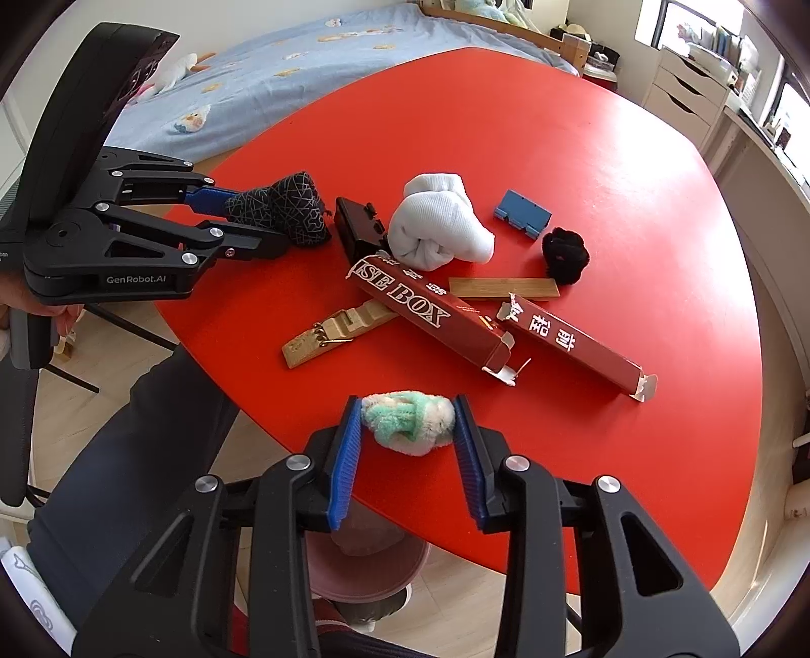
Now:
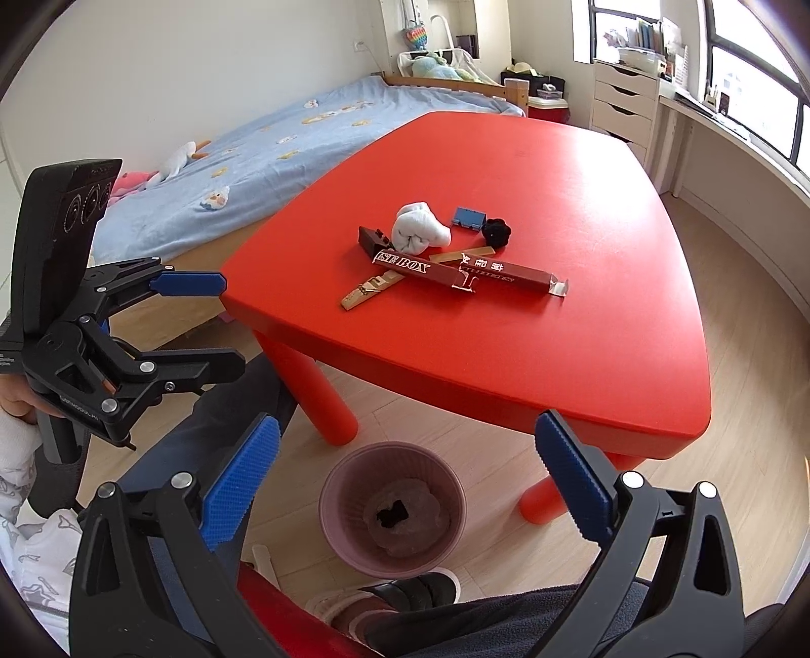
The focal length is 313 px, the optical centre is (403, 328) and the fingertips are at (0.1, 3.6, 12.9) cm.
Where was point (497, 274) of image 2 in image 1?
[563, 355]
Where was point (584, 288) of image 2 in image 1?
[671, 389]
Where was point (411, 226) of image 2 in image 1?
[427, 224]
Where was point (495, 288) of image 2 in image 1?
[547, 371]
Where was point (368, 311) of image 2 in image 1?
[325, 376]
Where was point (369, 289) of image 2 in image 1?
[331, 336]
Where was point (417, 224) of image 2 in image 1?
[440, 222]
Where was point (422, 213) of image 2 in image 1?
[452, 201]
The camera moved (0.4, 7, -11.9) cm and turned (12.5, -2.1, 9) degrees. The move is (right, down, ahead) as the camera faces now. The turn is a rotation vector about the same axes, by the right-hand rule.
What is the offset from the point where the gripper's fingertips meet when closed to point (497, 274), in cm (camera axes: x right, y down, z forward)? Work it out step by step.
In image 1: (563, 355)
Lens distortion: significant, but it mostly cancels in the depth
Without the rotation = (563, 355) rotated by (-12.5, 2.1, -9) degrees = (592, 399)
Shift in y = 399 − 274 = 125 px
Pixels from centre = 399 − 328 = 71 px
Depth = (focal length × move down − pixels from centre × move ahead) ÷ shift = (313 × 7 − 71 × (-11.9)) ÷ 125 = (2191 − (-844.9)) ÷ 125 = 3035.9 ÷ 125 = 24.3 cm
Right of the camera ≈ 7.6 cm
Down from the camera ≈ -4.4 cm
Offset = (right, down, depth) − fingertips = (7.6, -4.4, 24.3) − (0.1, 3.6, 12.9) = (7.5, -8.0, 11.4) cm
Between the fingers? no
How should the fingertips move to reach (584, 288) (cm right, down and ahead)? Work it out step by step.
In image 1: (671, 389)
Lens distortion: too large to triangulate
Depth by eye ≈ 23.5 cm
Right of the camera ≈ 15.6 cm
Down from the camera ≈ -3.5 cm
Offset = (right, down, depth) − fingertips = (15.6, -3.5, 23.5) − (0.1, 3.6, 12.9) = (15.5, -7.1, 10.6) cm
Between the fingers? no
